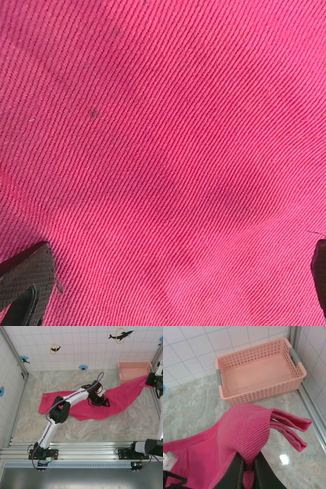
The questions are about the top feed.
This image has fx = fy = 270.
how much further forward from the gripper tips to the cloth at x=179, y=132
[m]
About 0.019 m along the axis.

